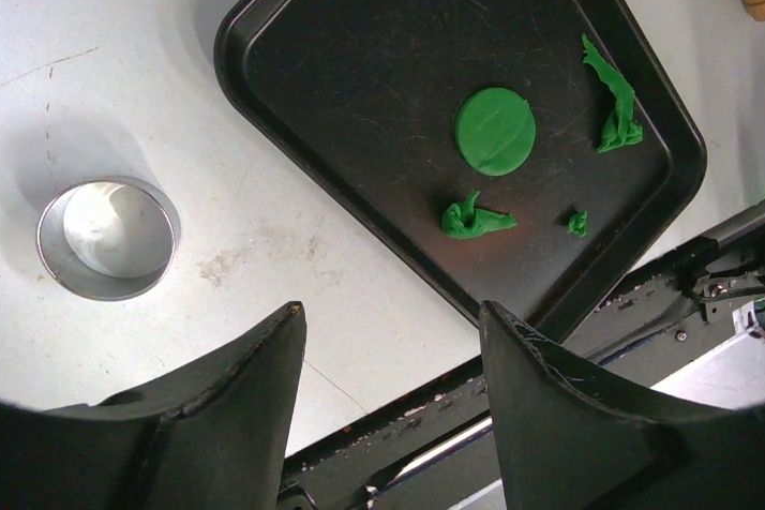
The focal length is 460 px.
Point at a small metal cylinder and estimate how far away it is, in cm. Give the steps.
Pixel: (109, 225)
Edge pixels: (108, 177), (108, 300)
Apparent size = 300 − 177 = 123 px
True size ≈ 7.5 cm
Depth = focal length × true size ÷ apparent size = 460 × 7.5 ÷ 123 = 28.0 cm
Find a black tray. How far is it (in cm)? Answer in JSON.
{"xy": [349, 71], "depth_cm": 30.2}
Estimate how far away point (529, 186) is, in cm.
36.7
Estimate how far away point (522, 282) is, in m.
0.391
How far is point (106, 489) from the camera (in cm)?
5.2
